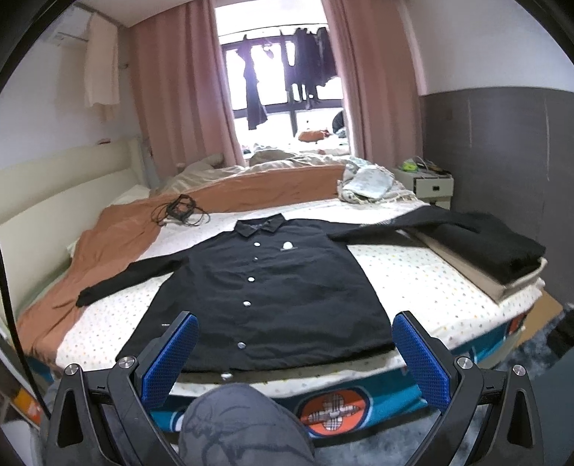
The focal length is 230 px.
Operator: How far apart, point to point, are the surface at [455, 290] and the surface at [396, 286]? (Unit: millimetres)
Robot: 137
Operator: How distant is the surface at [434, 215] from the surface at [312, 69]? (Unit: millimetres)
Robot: 2078
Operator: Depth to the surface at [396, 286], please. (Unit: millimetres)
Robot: 424
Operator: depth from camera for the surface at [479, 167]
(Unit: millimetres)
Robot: 1176
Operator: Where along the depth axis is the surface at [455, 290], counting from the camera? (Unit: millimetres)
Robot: 372
